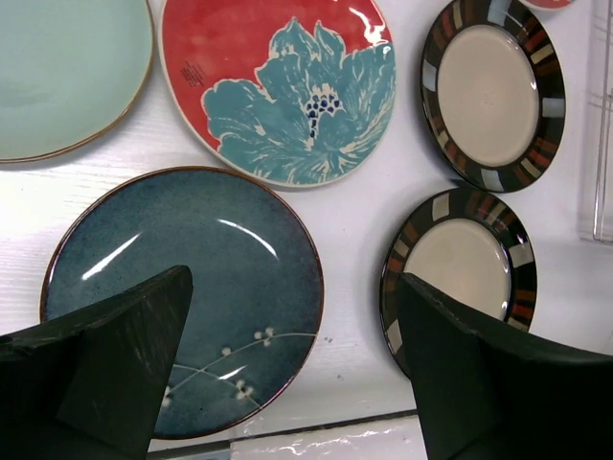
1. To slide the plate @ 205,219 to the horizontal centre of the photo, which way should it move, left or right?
Right
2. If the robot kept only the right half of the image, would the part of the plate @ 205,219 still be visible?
No
